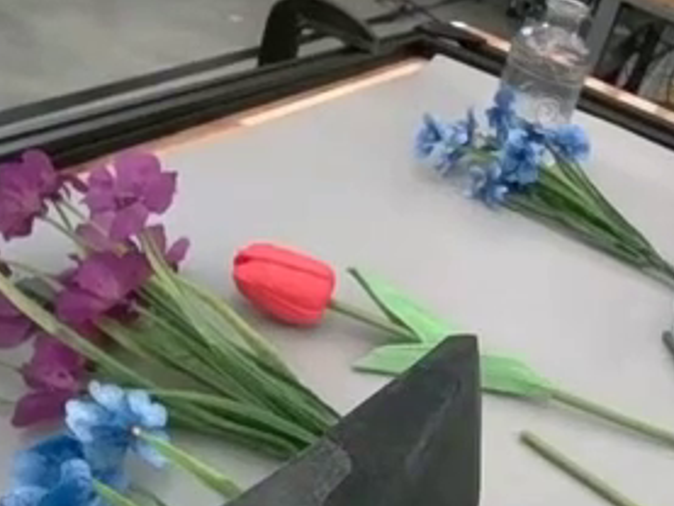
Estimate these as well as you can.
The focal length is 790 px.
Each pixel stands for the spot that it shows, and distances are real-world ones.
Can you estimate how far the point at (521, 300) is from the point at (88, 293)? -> 9.0 inches
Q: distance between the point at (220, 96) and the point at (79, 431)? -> 13.2 inches
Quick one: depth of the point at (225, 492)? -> 11.3 inches
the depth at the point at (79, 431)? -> 10.9 inches
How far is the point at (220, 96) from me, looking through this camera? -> 22.4 inches
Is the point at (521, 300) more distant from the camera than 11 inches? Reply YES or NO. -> YES
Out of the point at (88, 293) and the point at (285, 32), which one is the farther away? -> the point at (285, 32)
